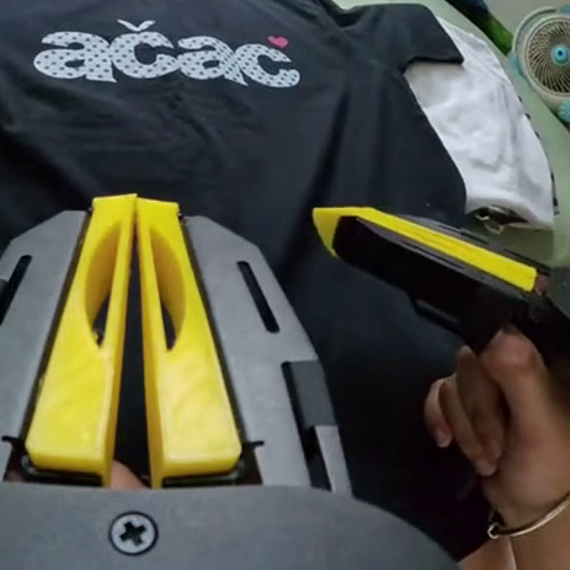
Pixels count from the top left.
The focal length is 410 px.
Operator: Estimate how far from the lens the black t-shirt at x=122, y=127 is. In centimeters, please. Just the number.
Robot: 29.7
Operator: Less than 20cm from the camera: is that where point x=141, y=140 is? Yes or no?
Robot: No.
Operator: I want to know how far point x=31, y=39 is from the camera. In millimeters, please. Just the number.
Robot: 285
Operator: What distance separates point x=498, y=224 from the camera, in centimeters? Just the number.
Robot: 46.1
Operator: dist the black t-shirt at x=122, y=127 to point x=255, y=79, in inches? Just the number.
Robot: 6.8
